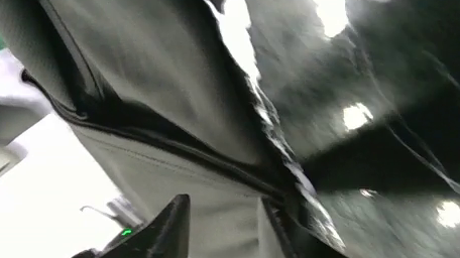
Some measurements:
The cloth located at [153, 55], left or right of the fingertips, and how much? Roughly is fine.
2 cm to the left.
